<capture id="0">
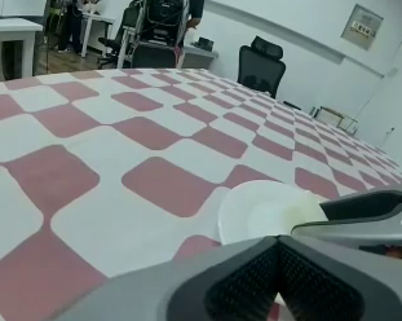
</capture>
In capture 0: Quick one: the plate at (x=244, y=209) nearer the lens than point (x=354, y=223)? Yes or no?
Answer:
No.
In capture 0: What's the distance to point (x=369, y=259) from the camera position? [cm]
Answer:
5.7cm.
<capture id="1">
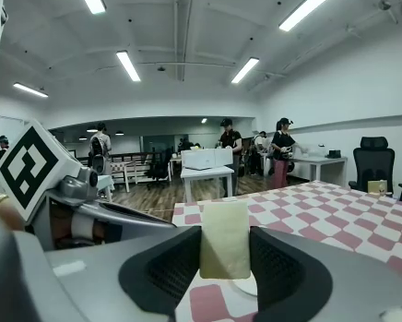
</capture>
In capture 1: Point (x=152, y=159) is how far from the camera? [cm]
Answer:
462.4cm.
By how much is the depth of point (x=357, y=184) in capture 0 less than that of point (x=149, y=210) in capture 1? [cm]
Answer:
212.3cm.
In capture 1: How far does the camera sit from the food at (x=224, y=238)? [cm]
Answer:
10.1cm.
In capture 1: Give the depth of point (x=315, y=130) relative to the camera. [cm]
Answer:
249.0cm.
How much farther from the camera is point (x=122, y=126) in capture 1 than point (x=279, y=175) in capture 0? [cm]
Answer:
476.2cm.
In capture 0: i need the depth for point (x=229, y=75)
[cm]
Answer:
278.7cm.
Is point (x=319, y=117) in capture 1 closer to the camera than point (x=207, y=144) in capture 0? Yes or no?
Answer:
No.
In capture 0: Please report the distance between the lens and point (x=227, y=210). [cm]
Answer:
18.2cm.
